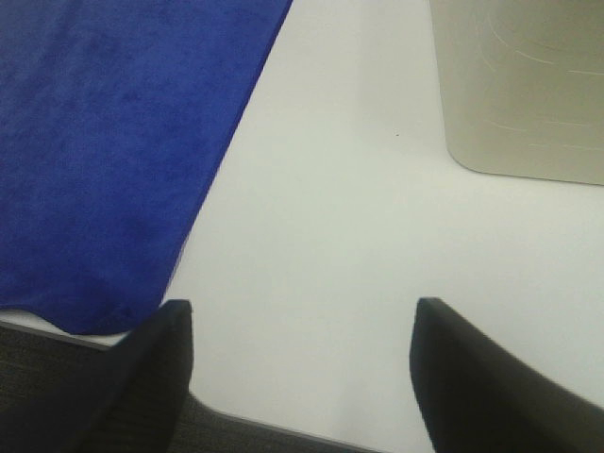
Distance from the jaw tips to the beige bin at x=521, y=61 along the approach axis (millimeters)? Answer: 218 mm from the fingertips.
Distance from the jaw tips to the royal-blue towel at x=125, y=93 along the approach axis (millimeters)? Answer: 354 mm from the fingertips.
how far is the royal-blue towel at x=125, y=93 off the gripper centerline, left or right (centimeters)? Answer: Something like 15.7 cm left.
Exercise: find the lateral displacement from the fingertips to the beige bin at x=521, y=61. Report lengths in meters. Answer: For the beige bin at x=521, y=61: 0.146 m right.
